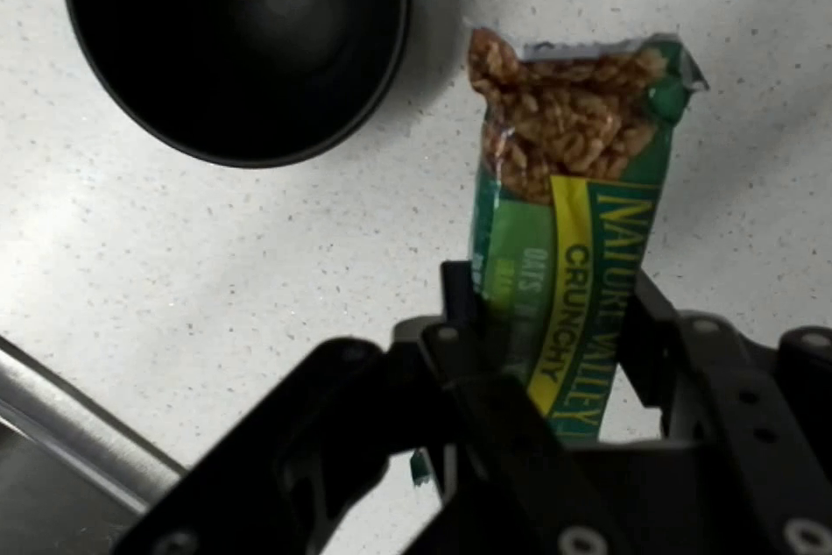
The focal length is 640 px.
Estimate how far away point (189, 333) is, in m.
0.33
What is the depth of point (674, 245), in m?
0.31
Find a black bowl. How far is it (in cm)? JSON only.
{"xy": [239, 18], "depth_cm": 27.6}
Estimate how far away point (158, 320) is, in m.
0.33
